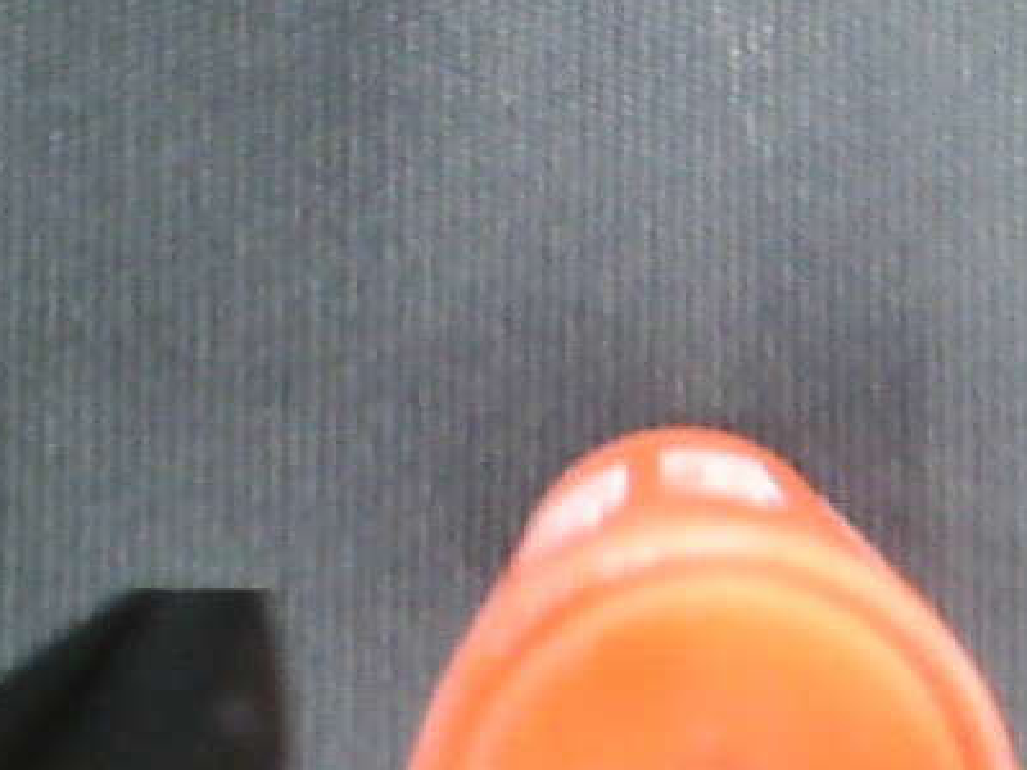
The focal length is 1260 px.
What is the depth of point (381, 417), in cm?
16.7
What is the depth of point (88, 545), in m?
0.167
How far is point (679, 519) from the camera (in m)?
0.110
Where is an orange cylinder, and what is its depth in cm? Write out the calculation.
Position in the image: (712, 753)
Endpoints: (432, 703), (992, 703)
Size in the image = 992 - 432 = 560 px
Physical size ≈ 4.6 cm
Distance = focal length · physical size / size in the image = 1260 · 4.6 / 560 = 10.3 cm
